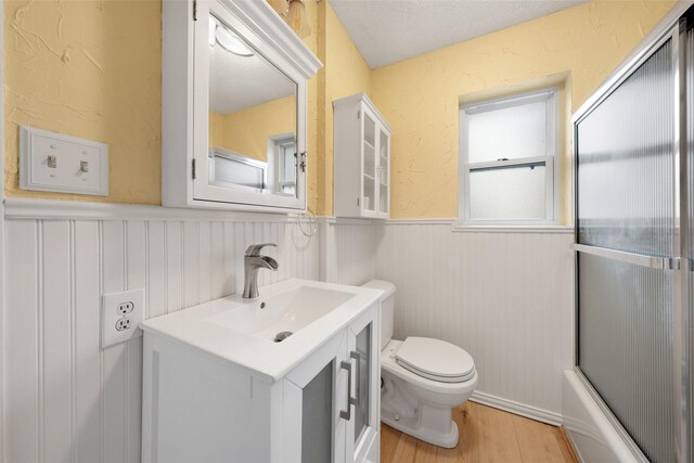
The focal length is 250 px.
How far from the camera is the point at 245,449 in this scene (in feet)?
1.48

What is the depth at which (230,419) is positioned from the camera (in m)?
0.47

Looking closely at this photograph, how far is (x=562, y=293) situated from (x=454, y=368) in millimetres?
764

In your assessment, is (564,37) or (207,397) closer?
(207,397)

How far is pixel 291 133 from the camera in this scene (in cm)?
102

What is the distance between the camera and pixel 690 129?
26.1 inches

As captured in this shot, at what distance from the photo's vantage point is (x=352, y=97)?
1336 mm

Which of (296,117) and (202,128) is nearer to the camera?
(202,128)

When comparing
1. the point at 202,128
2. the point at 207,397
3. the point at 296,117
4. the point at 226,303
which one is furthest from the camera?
the point at 296,117

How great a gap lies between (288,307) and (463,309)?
121 centimetres

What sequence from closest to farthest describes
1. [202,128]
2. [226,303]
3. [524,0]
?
[202,128] < [226,303] < [524,0]

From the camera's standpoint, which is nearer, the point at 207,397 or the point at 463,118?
the point at 207,397

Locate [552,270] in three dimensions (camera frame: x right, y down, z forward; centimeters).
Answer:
(117, 22, 142)

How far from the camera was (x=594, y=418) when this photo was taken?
3.40 feet

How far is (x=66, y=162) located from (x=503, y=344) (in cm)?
203

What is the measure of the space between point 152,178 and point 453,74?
73.3 inches

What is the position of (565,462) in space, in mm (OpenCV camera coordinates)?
(1029, 1087, 1179)

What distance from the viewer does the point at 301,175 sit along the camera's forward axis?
3.46 ft

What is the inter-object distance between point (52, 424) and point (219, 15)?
40.8 inches

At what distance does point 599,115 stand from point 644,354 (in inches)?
38.1

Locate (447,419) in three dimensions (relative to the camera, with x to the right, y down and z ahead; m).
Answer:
(0.51, 0.95, 1.27)

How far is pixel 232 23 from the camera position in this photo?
736 millimetres

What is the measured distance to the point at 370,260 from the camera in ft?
6.11
